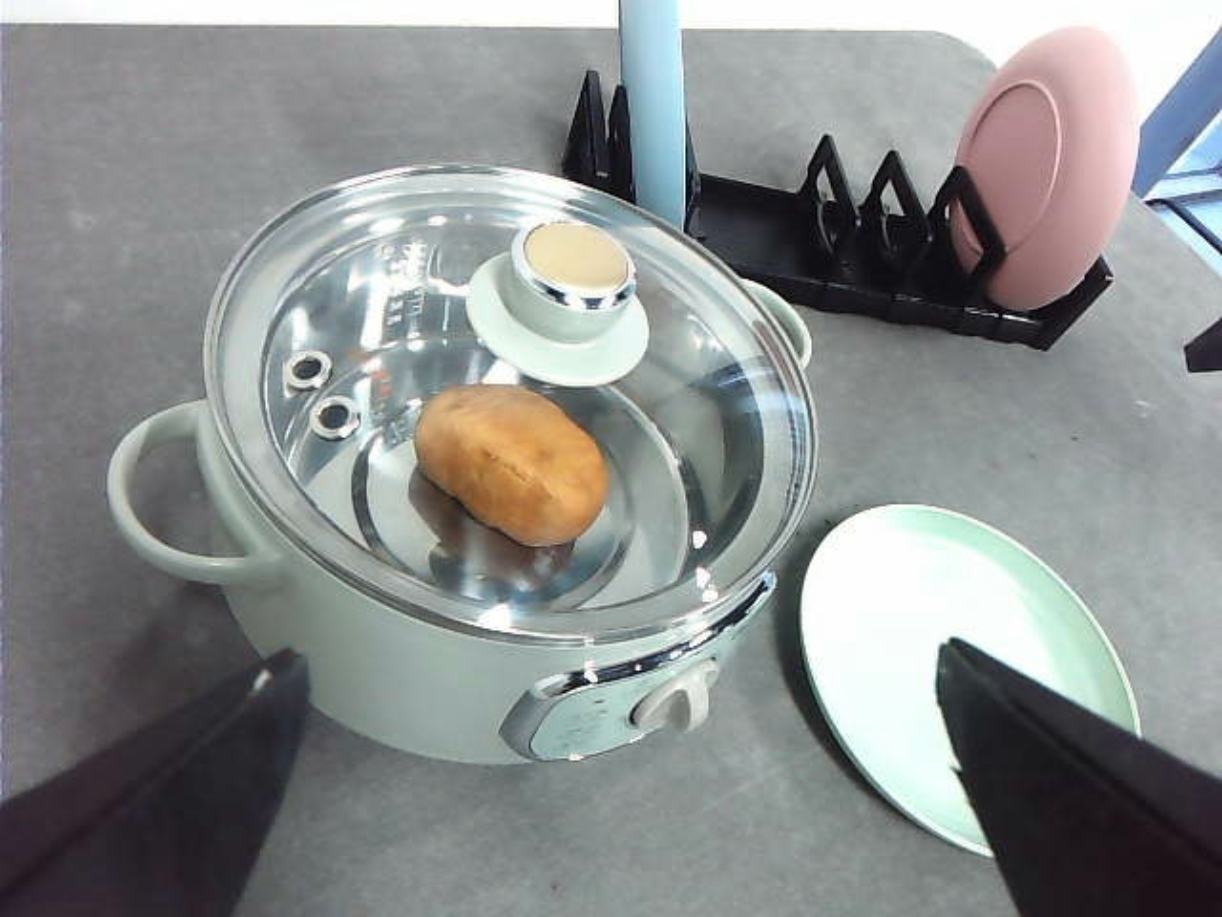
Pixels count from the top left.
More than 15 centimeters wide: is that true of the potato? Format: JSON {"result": false}
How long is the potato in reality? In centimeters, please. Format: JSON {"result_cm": 9.1}
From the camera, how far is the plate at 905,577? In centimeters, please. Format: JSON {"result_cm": 52.7}
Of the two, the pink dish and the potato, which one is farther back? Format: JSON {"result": "pink dish"}
